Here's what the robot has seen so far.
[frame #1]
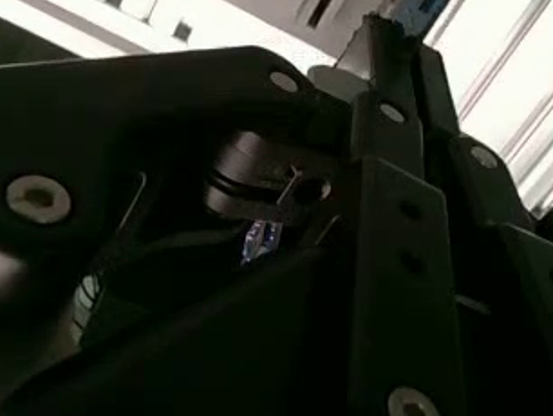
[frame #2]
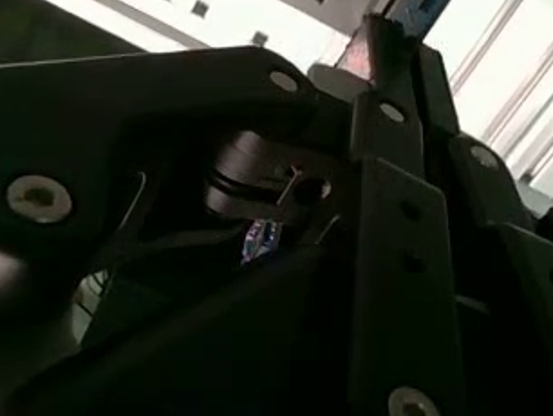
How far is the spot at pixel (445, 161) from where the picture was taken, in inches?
5.0 in
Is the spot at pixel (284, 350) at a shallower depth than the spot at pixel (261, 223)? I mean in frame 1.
Yes
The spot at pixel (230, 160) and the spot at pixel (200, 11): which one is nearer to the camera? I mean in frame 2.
The spot at pixel (230, 160)
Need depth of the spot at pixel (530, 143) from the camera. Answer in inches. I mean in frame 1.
15.9 in
